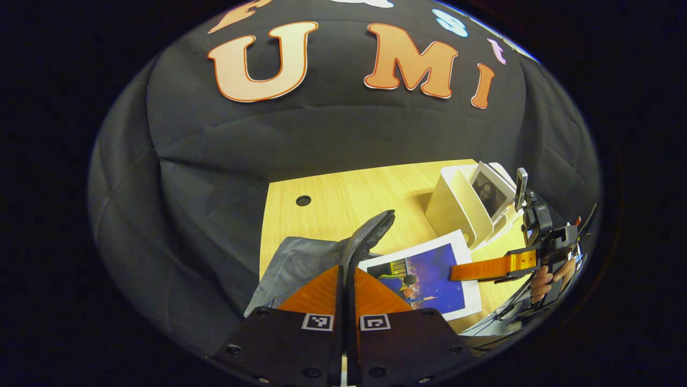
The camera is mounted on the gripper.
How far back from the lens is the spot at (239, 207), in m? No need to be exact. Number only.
0.70
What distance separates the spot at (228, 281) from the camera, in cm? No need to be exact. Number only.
69
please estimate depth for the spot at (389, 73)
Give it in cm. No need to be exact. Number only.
40
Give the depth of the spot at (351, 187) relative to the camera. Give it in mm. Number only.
681
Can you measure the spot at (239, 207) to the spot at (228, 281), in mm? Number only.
500
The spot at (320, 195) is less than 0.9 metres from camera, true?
Yes.
